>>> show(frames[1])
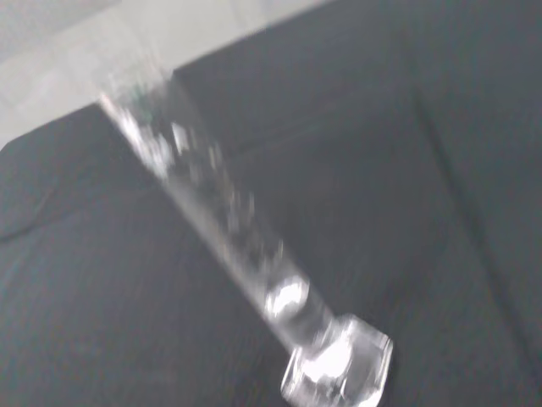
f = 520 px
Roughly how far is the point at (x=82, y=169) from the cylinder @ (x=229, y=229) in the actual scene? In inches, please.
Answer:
20.6
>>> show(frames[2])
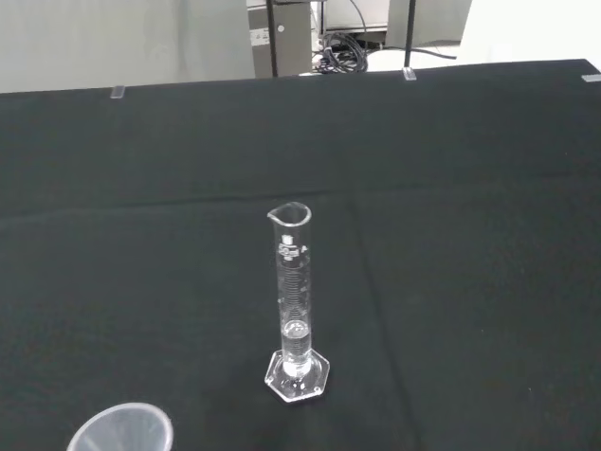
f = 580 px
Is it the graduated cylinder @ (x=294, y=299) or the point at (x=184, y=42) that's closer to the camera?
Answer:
graduated cylinder @ (x=294, y=299)
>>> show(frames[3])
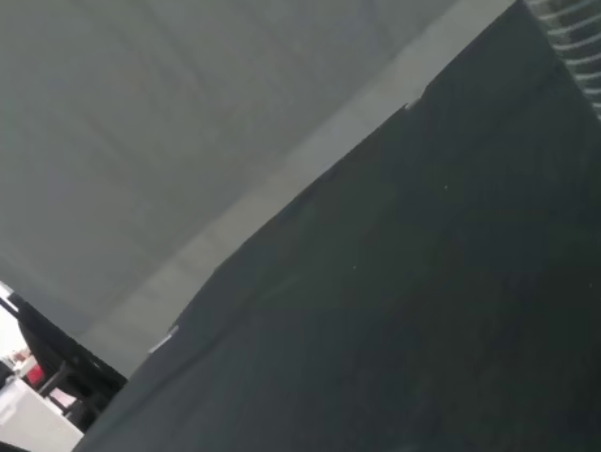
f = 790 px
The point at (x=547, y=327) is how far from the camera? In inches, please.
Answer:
8.2
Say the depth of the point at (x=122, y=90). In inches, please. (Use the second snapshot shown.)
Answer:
38.9
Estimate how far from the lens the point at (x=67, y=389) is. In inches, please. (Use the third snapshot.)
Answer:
135.8
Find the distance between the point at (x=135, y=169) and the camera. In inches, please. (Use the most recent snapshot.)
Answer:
64.7
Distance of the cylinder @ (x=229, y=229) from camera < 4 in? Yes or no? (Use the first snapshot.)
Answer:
no
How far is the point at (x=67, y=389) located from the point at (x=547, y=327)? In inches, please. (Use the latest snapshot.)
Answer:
137.1
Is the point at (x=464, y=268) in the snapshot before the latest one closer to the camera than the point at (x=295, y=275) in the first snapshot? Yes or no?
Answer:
no
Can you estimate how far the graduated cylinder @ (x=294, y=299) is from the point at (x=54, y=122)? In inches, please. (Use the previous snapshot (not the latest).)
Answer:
24.5
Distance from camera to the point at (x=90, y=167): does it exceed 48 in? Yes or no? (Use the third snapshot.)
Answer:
yes
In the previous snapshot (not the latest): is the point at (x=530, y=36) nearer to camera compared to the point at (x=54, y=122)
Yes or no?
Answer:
no
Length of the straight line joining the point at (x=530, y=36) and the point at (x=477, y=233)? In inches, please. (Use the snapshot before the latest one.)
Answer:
40.4
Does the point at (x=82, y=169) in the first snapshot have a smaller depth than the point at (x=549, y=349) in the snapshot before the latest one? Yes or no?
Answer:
no
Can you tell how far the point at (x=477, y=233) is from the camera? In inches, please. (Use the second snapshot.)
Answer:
27.4
